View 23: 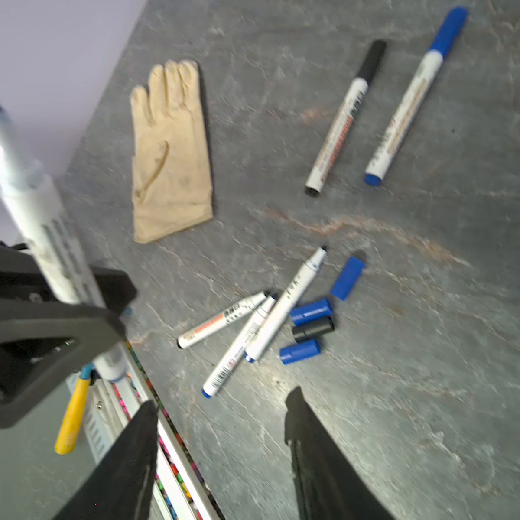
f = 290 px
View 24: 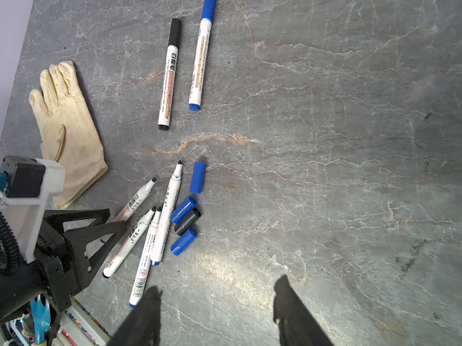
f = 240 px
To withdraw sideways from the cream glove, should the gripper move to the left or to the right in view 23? Right.
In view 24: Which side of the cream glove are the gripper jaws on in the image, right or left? Right.
